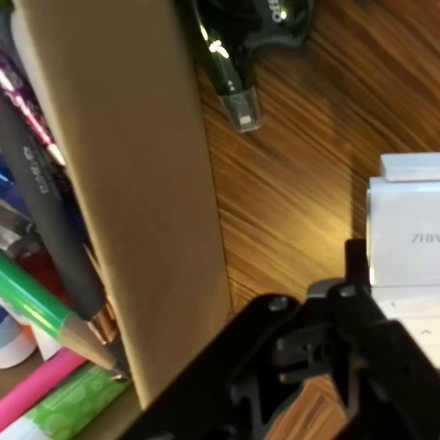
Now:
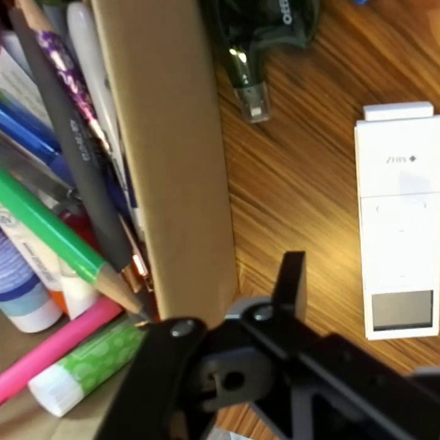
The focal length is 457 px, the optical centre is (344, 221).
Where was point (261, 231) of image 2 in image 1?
[255, 248]
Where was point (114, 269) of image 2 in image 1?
[81, 317]
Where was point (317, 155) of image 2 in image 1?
[314, 165]
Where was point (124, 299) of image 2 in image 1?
[93, 354]
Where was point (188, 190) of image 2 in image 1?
[166, 224]
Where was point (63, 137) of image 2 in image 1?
[16, 167]
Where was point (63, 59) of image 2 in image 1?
[9, 77]
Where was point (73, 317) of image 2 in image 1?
[45, 356]
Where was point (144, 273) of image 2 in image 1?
[120, 317]
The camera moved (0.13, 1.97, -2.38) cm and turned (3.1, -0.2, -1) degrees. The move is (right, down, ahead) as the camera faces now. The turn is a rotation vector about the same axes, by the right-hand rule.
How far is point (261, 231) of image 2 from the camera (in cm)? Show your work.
In image 1: (255, 248)
Lens distortion: small
Corrected for the turn = (255, 248) rotated by (-3.1, 0.2, 1) degrees = (256, 271)
Disparity in y = 271 - 231 = 40 px
Pixels from centre = 271 - 221 = 50 px
Depth = (focal length · move down - pixels from centre · move ahead) / disparity = (457 · 1.97 - 50 · (-2.38)) / 40 = (900.29 - (-119)) / 40 = 1019.29 / 40 = 25.5 cm
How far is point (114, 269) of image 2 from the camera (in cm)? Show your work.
In image 1: (81, 317)
Lens distortion: small
Corrected for the turn = (81, 317) rotated by (-3.1, 0.2, 1) degrees = (78, 338)
Disparity in y = 338 - 269 = 69 px
Pixels from centre = 338 - 221 = 117 px
Depth = (focal length · move down - pixels from centre · move ahead) / disparity = (457 · 1.97 - 117 · (-2.38)) / 69 = (900.29 - (-278.46)) / 69 = 1178.75 / 69 = 17.1 cm
